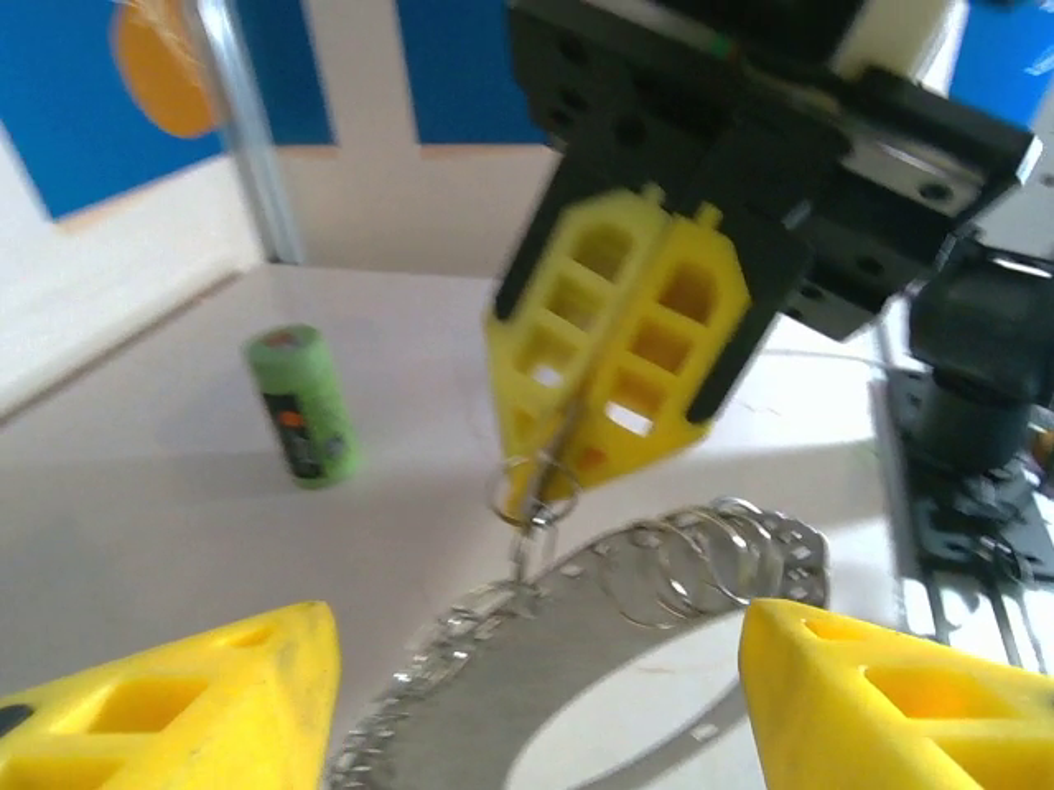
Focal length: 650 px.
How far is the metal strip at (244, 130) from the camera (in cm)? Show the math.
Physical size ≈ 5.4 cm
Endpoints: (225, 137), (267, 124)
Size in the image = sqrt((267 - 225)^2 + (137 - 124)^2) = 44 px
Depth = focal length * physical size / size in the image = 650 * 5.4 / 44 = 79.8 cm
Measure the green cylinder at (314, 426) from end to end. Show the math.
Physical size ≈ 11.4 cm
Endpoints: (277, 328), (336, 481)
Size in the image = sqrt((336 - 277)^2 + (481 - 328)^2) = 164 px
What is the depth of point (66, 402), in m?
0.589
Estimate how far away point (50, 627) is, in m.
0.377
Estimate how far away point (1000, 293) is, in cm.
33.2
